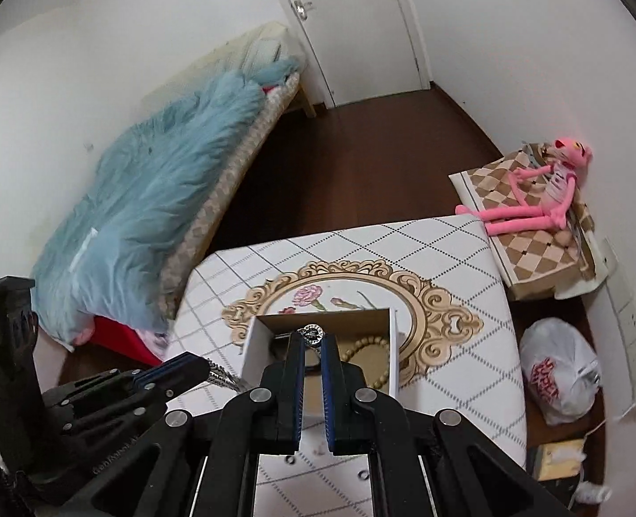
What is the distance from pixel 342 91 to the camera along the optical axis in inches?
80.43

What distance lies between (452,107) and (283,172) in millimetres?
1286

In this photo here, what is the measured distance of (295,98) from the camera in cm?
204.8

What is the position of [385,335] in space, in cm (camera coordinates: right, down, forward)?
(8.8, 9.8, 33.6)

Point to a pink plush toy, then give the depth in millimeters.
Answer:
[535, 201], 619 millimeters

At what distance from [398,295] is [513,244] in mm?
466

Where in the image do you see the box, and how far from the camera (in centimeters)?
(327,318), 32.3 centimeters

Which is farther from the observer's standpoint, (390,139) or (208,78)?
(208,78)

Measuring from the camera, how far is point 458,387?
0.267 meters

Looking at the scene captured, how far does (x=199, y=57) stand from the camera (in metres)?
1.739

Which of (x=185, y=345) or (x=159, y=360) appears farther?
(x=159, y=360)

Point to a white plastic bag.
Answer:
[557,369]

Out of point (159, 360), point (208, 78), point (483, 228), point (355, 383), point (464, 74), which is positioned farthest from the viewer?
point (208, 78)

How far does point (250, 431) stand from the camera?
0.199 ft

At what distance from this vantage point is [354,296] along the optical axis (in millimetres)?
399

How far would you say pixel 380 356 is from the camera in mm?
327

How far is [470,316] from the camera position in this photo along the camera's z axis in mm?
316

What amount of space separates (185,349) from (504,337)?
0.515 meters

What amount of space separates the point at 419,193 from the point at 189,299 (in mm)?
1028

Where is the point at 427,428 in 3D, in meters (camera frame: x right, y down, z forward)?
(0.032, 0.049, 0.064)
